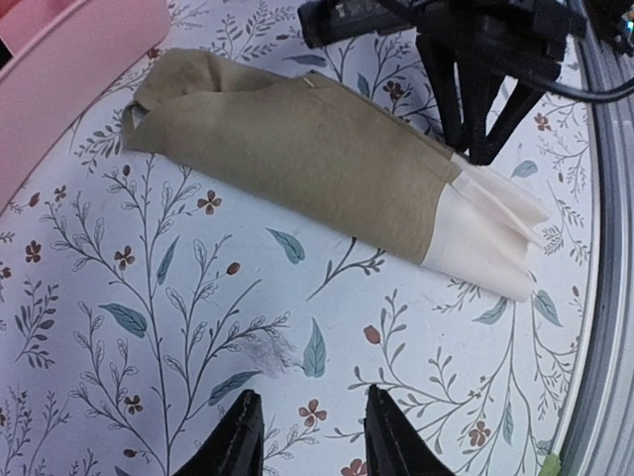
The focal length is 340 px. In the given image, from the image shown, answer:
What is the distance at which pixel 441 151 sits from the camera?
19.8cm

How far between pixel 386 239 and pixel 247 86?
13.1cm

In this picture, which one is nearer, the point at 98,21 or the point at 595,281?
the point at 98,21

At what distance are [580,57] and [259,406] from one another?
16.92 inches

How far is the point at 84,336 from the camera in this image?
0.545 feet

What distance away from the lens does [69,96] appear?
178mm

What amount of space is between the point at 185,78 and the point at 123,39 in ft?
0.19

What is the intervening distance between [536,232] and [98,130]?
1.037 feet

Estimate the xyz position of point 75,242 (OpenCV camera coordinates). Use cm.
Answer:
(-15.3, 0.6, 18.0)

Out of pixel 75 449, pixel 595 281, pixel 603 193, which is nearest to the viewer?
pixel 75 449

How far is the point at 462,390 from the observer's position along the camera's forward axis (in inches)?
6.71

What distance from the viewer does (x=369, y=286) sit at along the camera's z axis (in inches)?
7.24

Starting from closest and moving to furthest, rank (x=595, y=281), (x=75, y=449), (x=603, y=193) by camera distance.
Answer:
(x=75, y=449)
(x=595, y=281)
(x=603, y=193)

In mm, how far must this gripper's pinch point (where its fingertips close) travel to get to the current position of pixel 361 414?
89

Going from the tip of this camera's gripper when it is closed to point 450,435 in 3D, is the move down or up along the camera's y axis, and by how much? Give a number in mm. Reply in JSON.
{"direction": "down", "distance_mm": 67}

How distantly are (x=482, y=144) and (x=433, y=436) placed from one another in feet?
0.57

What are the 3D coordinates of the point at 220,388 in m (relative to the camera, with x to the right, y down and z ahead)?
(-0.051, 0.084, 0.165)

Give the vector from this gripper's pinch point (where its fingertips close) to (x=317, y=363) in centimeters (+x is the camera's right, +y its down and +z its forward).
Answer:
(0.1, 1.8, 7.8)

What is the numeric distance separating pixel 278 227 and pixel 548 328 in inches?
7.40

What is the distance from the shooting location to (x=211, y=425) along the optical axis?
159 millimetres

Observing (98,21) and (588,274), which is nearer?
(98,21)

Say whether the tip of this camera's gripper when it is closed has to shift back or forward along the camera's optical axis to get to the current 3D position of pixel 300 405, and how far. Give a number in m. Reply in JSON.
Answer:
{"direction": "forward", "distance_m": 0.072}

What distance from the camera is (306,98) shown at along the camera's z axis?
7.71 inches

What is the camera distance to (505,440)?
16.2 cm

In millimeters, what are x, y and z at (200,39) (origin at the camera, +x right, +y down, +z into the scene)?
(-89, -152, 225)

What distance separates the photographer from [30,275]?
0.564ft

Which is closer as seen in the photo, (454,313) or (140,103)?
(454,313)
